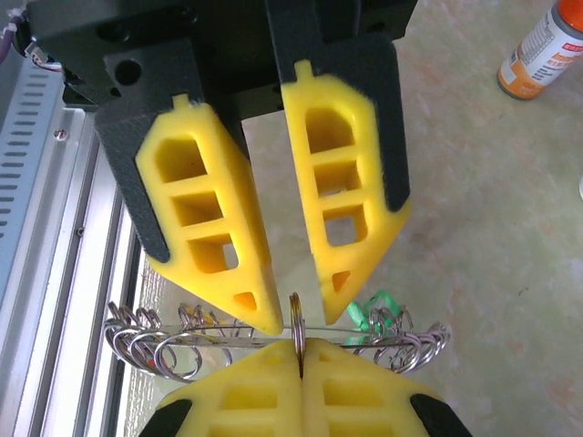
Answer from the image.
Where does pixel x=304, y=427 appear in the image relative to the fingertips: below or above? below
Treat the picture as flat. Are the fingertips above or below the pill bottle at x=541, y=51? below
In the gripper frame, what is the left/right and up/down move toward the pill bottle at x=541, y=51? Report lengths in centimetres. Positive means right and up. 24, 8
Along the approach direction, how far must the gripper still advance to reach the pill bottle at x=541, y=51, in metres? 0.31
